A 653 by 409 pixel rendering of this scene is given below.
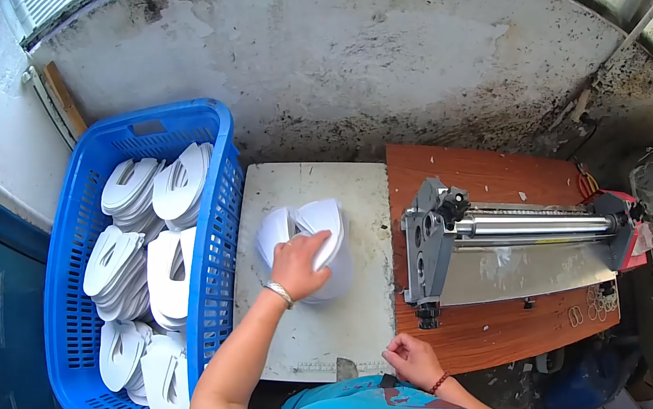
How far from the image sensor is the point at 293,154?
0.99 m

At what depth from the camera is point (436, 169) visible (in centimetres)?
73.2

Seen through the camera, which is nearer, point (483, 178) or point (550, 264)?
point (550, 264)

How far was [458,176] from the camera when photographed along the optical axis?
2.388ft

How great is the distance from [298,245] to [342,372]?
31.8 cm

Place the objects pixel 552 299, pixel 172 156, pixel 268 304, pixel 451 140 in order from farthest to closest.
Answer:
pixel 451 140 → pixel 172 156 → pixel 552 299 → pixel 268 304

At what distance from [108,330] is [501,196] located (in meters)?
1.27

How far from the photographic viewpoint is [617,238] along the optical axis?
0.40m

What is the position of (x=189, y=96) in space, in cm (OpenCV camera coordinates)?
(-38.6, -29.7, 68.7)

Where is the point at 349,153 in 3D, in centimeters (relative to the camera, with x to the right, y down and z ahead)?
(7.8, -17.6, 98.4)

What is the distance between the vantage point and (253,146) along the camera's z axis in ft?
3.04

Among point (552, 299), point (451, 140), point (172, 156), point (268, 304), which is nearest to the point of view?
point (268, 304)

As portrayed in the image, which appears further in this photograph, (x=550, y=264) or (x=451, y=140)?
(x=451, y=140)

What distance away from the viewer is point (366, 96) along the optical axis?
730mm

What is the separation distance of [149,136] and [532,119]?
1190 mm

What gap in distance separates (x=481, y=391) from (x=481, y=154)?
1.21 meters

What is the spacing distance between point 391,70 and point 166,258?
2.281ft

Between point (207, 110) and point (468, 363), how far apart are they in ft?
2.72

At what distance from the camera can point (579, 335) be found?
519 mm

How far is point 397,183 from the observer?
0.72m

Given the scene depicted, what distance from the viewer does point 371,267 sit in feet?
2.12

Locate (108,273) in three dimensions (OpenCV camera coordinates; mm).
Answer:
(-602, 181, 594)

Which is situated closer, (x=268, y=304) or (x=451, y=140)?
(x=268, y=304)
